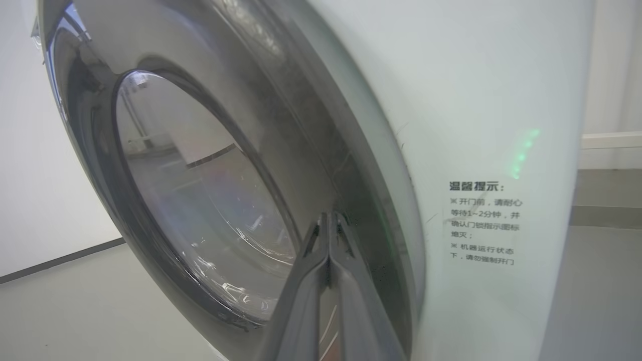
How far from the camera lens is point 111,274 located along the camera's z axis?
3.293 feet

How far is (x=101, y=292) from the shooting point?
906 mm

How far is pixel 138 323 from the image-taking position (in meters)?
0.730

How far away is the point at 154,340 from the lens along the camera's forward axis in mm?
662

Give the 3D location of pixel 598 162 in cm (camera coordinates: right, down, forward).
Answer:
(67.2, -4.4, 56.5)

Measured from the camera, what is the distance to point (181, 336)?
0.650 meters

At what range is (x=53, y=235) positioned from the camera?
1110 mm

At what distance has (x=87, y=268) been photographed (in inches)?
42.48

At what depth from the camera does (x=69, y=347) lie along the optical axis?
67.9 cm

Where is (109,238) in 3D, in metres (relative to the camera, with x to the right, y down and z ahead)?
(-1.063, 0.292, 1.187)

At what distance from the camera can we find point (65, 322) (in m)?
0.785
